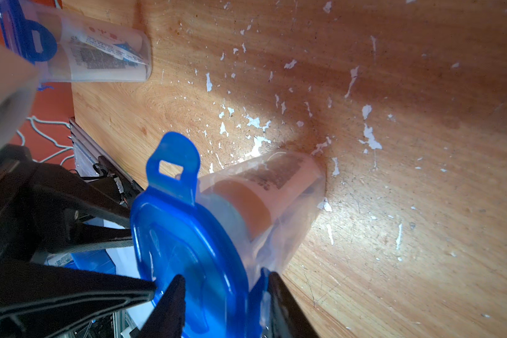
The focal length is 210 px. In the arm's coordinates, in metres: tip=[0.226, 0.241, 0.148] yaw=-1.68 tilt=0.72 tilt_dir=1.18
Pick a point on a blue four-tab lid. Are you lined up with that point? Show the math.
Blue four-tab lid: pixel (182, 243)
Going straight down, the gripper lands at: (228, 284)
Error right in the image ≈ -0.018 m
Error up in the image ≈ 0.017 m
Image right, in the arm's axes = (cos(yaw), sin(yaw)) = (cos(-1.68), sin(-1.68)) = (-0.109, -0.994)
Image up, in the arm's axes = (-sin(yaw), cos(yaw)) = (0.994, -0.109)
Move = error right × image right + error up × image up = -0.018 × (-0.109, -0.994) + 0.017 × (0.994, -0.109) = (0.019, 0.016) m
New position = tip + move = (0.226, 0.241) + (0.019, 0.016) = (0.245, 0.257) m
Length of the move = √(0.019² + 0.016²) = 0.025 m
Lined up (within 0.02 m)? 0.025 ≥ 0.02, so no
